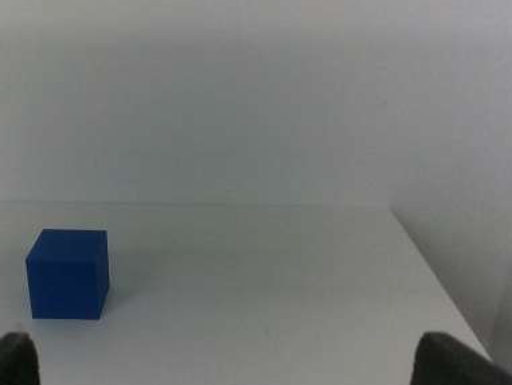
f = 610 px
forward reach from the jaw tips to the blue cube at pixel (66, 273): 11.7 inches
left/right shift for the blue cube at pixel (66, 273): 3.8 inches left
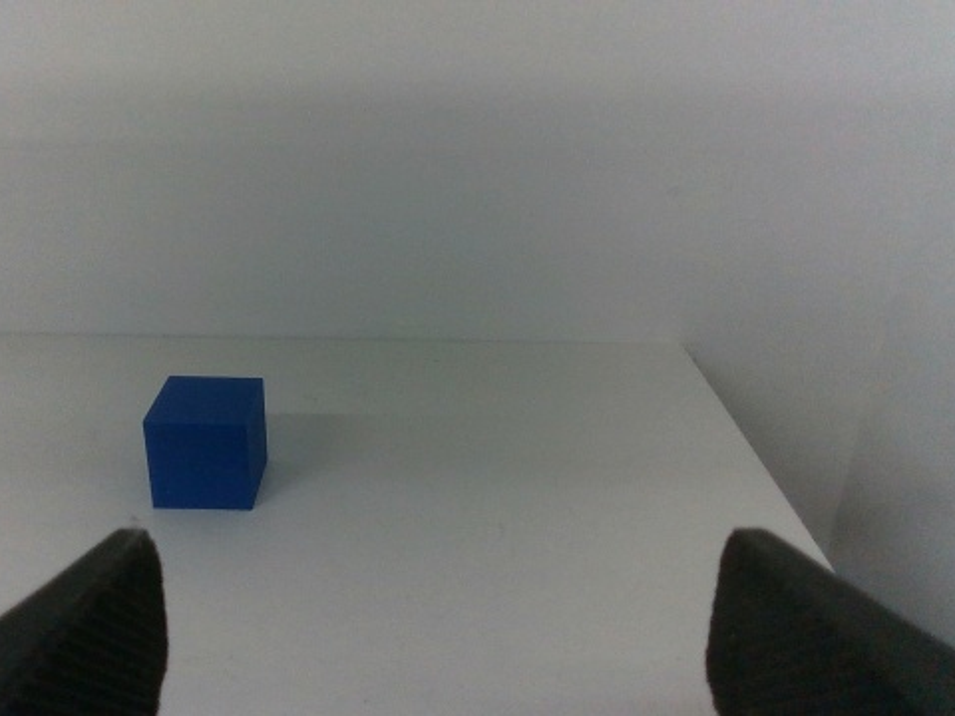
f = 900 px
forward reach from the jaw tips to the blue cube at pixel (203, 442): 11.6 inches
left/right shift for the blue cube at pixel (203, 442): 3.8 inches left
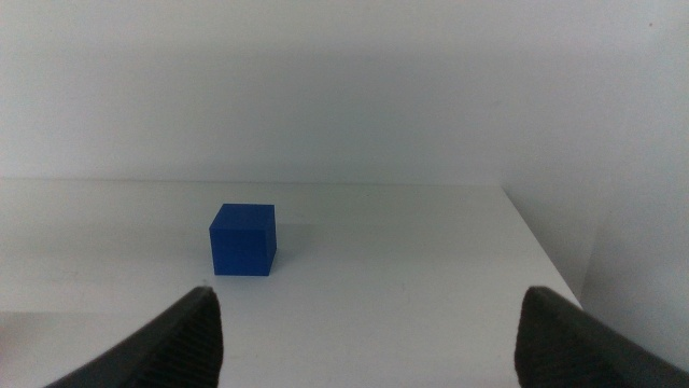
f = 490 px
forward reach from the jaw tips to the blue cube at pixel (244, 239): 11.6 inches
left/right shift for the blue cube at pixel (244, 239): 3.8 inches left
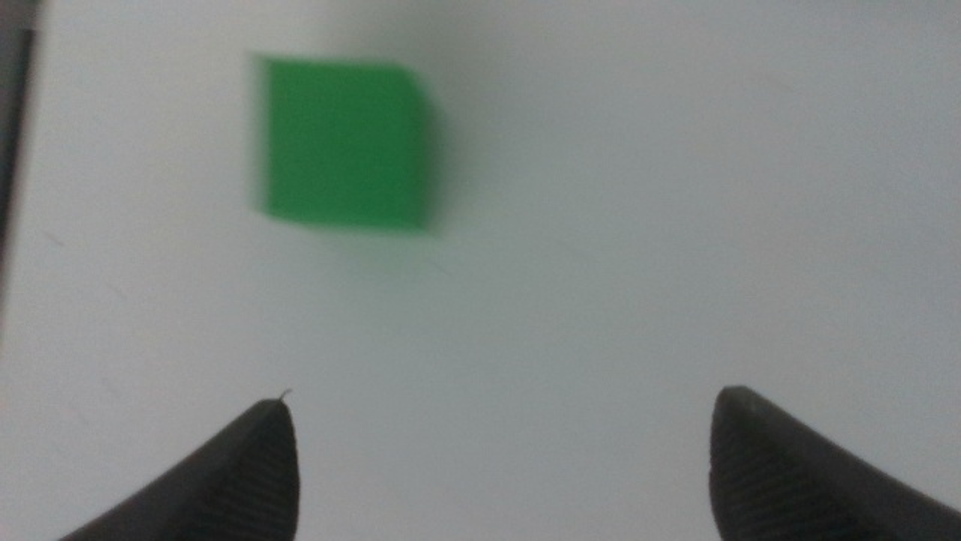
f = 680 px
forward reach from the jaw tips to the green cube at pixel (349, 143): 4.2 inches
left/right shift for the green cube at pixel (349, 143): 1.7 inches left
